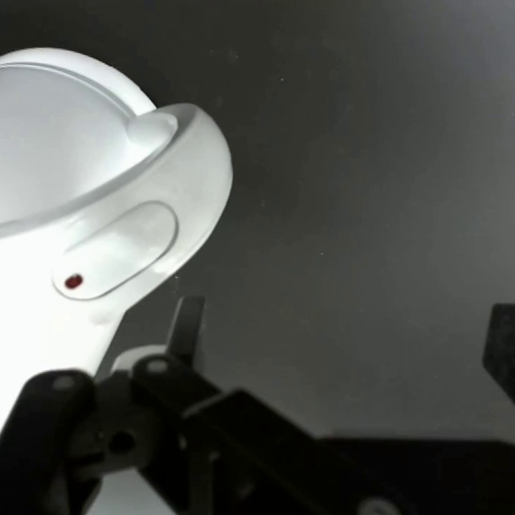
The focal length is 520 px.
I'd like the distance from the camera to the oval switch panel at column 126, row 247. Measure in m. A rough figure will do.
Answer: 0.15 metres
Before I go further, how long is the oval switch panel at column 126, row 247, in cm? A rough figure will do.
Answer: 4 centimetres
